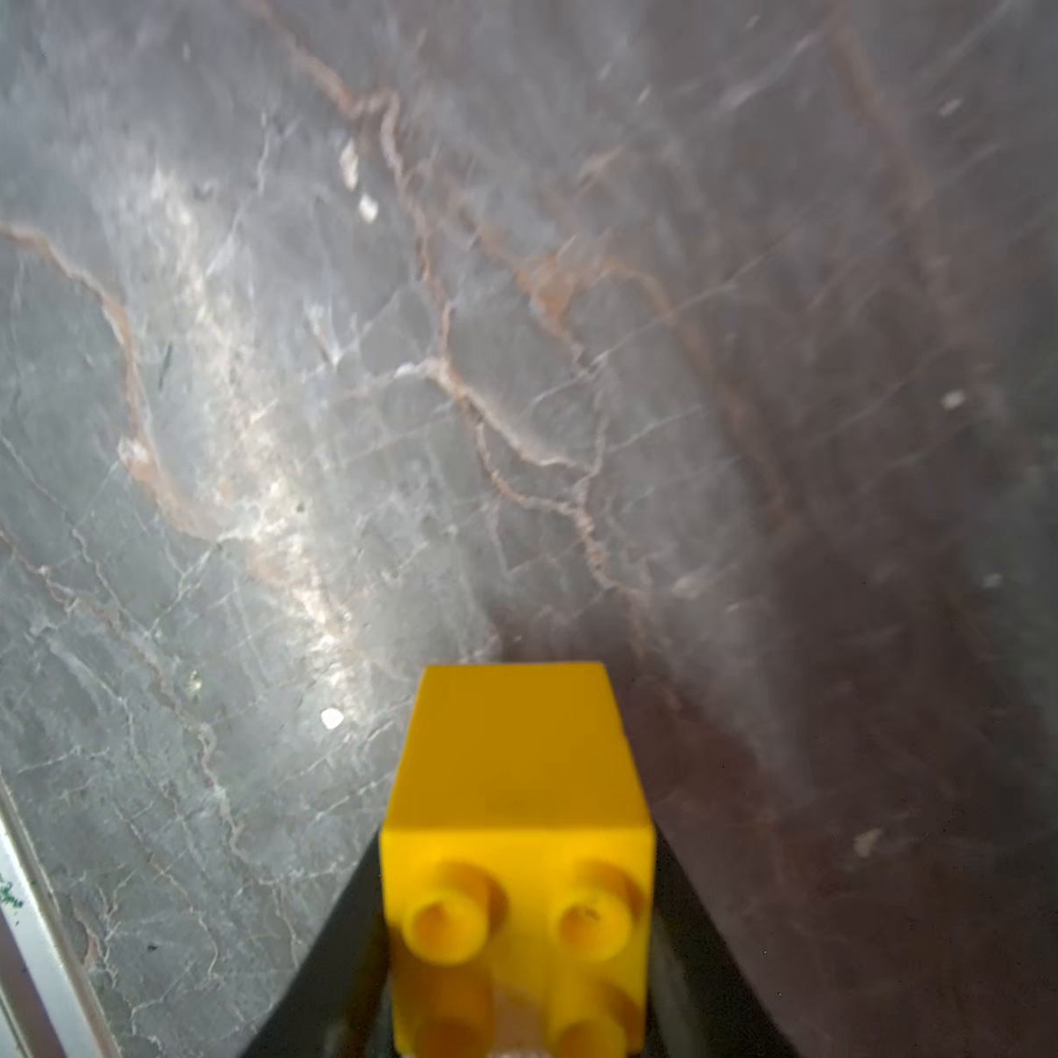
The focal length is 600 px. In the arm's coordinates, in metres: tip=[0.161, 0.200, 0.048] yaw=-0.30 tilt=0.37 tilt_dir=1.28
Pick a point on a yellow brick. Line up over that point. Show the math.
Yellow brick: at (516, 843)
Spot straight below the gripper: (496, 853)
Error right in the picture ≈ 0.002 m
Error up in the picture ≈ 0.017 m
Picture right, in the arm's axes = (cos(yaw), sin(yaw)) = (cos(-0.30), sin(-0.30)) = (0.955, -0.296)
Picture up, in the arm's axes = (-sin(yaw), cos(yaw)) = (0.296, 0.955)
Move = error right × picture right + error up × picture up = 0.002 × (0.955, -0.296) + 0.017 × (0.296, 0.955) = (0.007, 0.016) m
New position = tip + move = (0.161, 0.200) + (0.007, 0.016) = (0.168, 0.216) m
Length of the move = √(0.007² + 0.016²) = 0.017 m
Lined up to begin with (within 0.02 m)? 0.017 < 0.02, so yes
